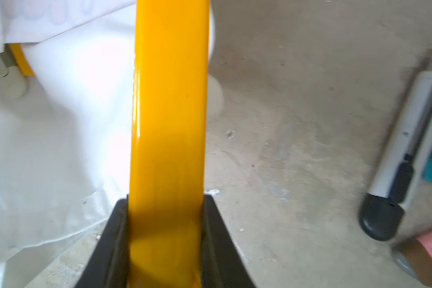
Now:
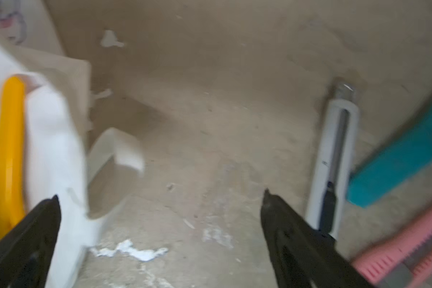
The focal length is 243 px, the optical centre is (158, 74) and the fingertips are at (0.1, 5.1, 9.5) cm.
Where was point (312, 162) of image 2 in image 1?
[388, 132]
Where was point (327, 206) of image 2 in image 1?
[401, 177]
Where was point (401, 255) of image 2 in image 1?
out of view
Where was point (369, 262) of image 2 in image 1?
out of view
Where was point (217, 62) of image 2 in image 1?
[297, 16]
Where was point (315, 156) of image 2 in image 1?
[394, 127]
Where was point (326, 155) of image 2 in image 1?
[408, 127]
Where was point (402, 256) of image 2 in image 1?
out of view
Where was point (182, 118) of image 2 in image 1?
[250, 68]
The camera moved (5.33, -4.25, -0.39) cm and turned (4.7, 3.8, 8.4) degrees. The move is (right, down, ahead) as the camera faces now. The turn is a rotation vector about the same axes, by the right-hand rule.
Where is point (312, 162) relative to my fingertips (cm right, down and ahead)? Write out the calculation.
In image 1: (388, 132)
Lens distortion: small
Without the rotation = (388, 132) rotated by (-4.7, -3.8, -8.4) degrees = (370, 117)
Disparity in x = 370 - 312 = 58 px
Pixels from centre = 370 - 158 = 212 px
Depth = (focal length * move right - pixels from centre * move ahead) / disparity = (243 * 5.33 - 212 * (-0.39)) / 58 = (1295.19 - (-82.68)) / 58 = 1377.87 / 58 = 23.8 cm
Right of the camera ~ 15.1 cm
Down from the camera ~ 8.1 cm
From the fingertips = (right, down, depth) - fingertips = (15.1, 8.1, 23.8) - (0.1, 5.1, 9.5) = (15.0, 3.0, 14.3) cm
Between the fingers? no
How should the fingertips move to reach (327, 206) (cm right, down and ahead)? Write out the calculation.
In image 1: (401, 177)
Lens distortion: small
Without the rotation = (401, 177) rotated by (-4.7, -3.8, -8.4) degrees = (391, 159)
Disparity in x = 391 - 327 = 64 px
Pixels from centre = 391 - 158 = 233 px
Depth = (focal length * move right - pixels from centre * move ahead) / disparity = (243 * 5.33 - 233 * (-0.39)) / 64 = (1295.19 - (-90.87)) / 64 = 1386.06 / 64 = 21.7 cm
Right of the camera ~ 15.1 cm
Down from the camera ~ 11.0 cm
From the fingertips = (right, down, depth) - fingertips = (15.1, 11.0, 21.7) - (0.1, 5.1, 9.5) = (15.0, 5.9, 12.2) cm
Between the fingers? no
